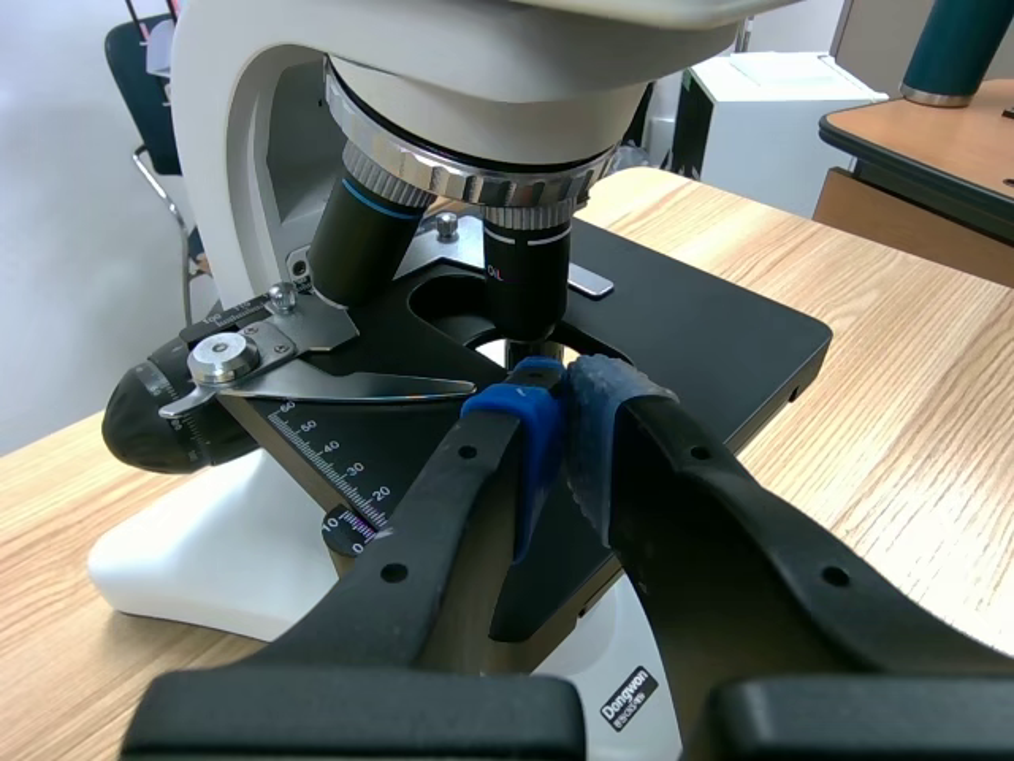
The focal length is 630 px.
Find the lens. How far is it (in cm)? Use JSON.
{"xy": [528, 271], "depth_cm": 15.3}
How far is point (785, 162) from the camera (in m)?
1.633
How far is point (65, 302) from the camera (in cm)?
119.1
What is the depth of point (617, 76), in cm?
10.1
